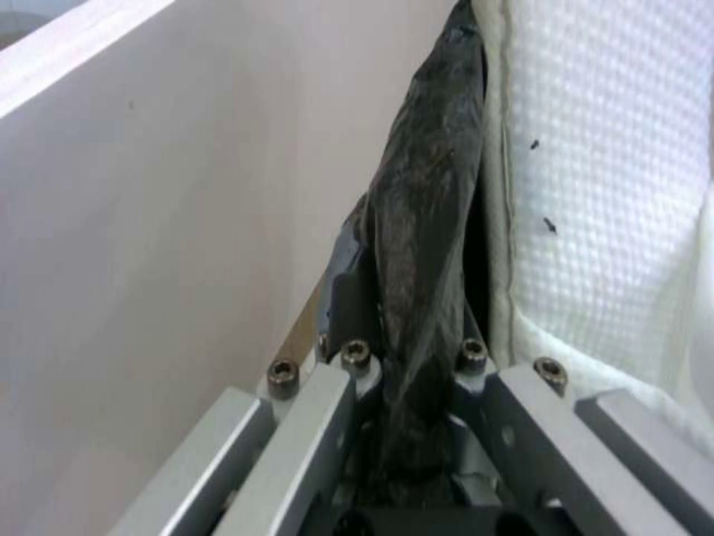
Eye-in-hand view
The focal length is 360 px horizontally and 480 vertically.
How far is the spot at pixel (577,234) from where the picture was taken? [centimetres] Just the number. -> 13.4
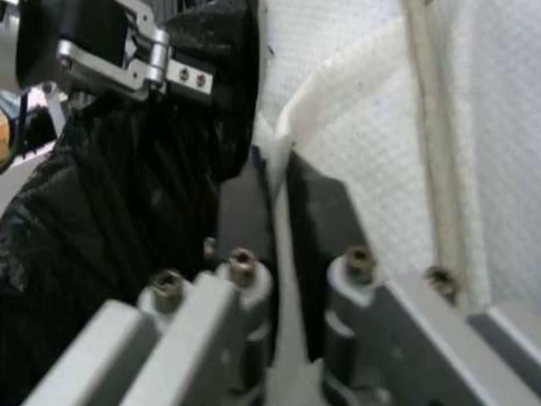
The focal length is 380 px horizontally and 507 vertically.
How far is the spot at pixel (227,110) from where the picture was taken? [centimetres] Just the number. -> 22.9
